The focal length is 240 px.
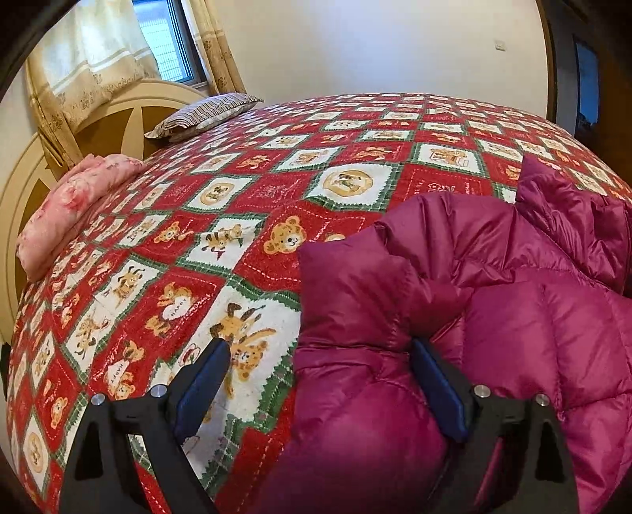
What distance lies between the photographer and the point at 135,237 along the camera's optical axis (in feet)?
0.93

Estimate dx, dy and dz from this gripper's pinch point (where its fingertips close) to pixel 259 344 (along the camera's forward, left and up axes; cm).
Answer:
(0.1, 3.3, -0.6)

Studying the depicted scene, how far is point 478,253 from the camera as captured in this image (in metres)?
0.12

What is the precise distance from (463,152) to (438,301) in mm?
270

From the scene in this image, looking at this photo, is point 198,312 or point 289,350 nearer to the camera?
point 289,350

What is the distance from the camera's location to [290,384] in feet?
0.37

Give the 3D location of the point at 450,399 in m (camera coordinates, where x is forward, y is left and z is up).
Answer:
(0.065, -0.044, -0.042)

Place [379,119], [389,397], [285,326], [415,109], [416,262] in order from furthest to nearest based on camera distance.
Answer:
[415,109] > [379,119] > [285,326] > [416,262] > [389,397]

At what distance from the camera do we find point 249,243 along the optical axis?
21.0cm

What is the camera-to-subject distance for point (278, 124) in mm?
563

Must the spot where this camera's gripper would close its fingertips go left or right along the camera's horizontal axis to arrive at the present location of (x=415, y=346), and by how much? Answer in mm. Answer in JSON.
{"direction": "right", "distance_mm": 42}

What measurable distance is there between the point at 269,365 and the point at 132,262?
0.806 ft

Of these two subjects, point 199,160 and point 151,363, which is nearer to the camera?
point 151,363

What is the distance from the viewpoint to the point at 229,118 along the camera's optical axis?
1038 millimetres

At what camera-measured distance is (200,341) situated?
0.465 feet

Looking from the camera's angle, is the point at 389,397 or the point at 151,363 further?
the point at 151,363

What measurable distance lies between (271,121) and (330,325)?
718mm

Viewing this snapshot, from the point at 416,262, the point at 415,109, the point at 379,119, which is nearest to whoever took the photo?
the point at 416,262

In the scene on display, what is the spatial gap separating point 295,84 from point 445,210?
86.29 inches

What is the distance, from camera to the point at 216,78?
46.22 inches

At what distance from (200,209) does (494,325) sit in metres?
0.33

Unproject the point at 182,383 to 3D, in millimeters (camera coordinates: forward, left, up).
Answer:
(70, 48, -39)

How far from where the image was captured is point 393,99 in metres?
0.67

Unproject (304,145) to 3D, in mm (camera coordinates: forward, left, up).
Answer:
(374, 23, 215)

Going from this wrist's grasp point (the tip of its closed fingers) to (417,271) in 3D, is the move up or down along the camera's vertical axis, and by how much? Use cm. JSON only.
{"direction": "up", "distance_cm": 3.6}

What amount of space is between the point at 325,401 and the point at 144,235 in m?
0.34

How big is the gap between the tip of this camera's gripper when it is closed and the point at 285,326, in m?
0.02
